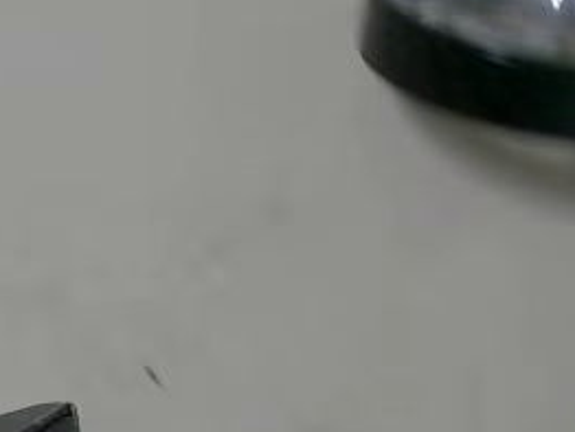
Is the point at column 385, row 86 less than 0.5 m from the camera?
Yes.
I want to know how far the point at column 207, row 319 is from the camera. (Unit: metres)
0.164 m, roughly.
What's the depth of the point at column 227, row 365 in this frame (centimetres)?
Its depth is about 15.6 cm.
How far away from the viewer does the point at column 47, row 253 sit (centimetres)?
17.4 cm from the camera.
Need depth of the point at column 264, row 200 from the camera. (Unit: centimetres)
Roughly 18.8 cm from the viewpoint.
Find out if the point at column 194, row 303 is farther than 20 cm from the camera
No.
